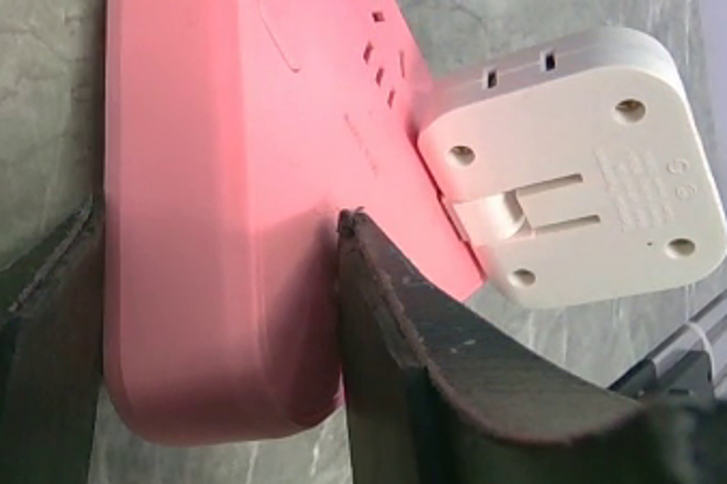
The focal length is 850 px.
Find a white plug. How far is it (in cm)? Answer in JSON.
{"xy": [562, 151], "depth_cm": 18.6}
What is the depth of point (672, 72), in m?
0.172
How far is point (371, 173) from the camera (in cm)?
17.1
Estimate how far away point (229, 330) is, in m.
0.124
